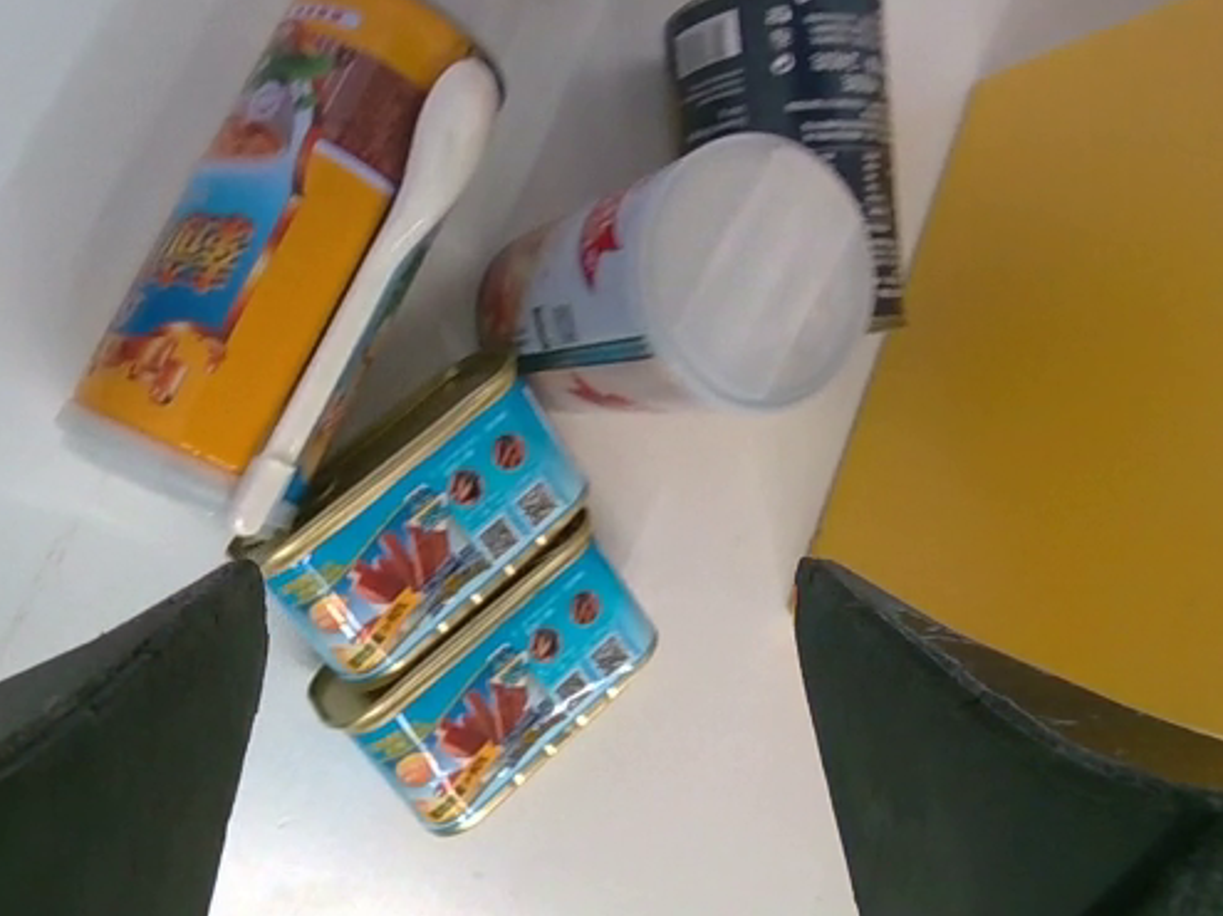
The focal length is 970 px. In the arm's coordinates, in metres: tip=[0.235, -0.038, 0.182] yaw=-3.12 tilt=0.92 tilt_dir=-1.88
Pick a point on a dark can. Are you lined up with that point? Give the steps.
Dark can: at (773, 55)
Spot straight below the gripper: (358, 527)
Offset right in the image ≈ 0.126 m
Offset up in the image ≈ 0.141 m
Image right, in the arm's axes = (cos(yaw), sin(yaw)) = (cos(-3.12), sin(-3.12)) = (-1.000, -0.022)
Image up, in the arm's axes = (-sin(yaw), cos(yaw)) = (0.022, -1.000)
Move = offset right × image right + offset up × image up = 0.126 × (-1.000, -0.022) + 0.141 × (0.022, -1.000) = (-0.123, -0.144) m
Target = tip + move = (0.235, -0.038) + (-0.123, -0.144) = (0.112, -0.182) m
Length of the move = √((-0.123)² + (-0.144)²) = 0.189 m
Lined up (within 0.02 m)? 0.189 ≥ 0.02, so no
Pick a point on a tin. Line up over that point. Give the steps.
Tin: at (488, 706)
Spot straight below the gripper: (358, 527)
Offset right in the image ≈ 0.038 m
Offset up in the image ≈ -0.053 m
Image right, in the arm's axes = (cos(yaw), sin(yaw)) = (cos(-3.12), sin(-3.12)) = (-1.000, -0.022)
Image up, in the arm's axes = (-sin(yaw), cos(yaw)) = (0.022, -1.000)
Move = offset right × image right + offset up × image up = 0.038 × (-1.000, -0.022) + (-0.053) × (0.022, -1.000) = (-0.039, 0.052) m
Target = tip + move = (0.235, -0.038) + (-0.039, 0.052) = (0.196, 0.014) m
Length of the move = √((-0.039)² + 0.052²) = 0.065 m
Already lined up (within 0.02 m)? 0.065 ≥ 0.02, so no
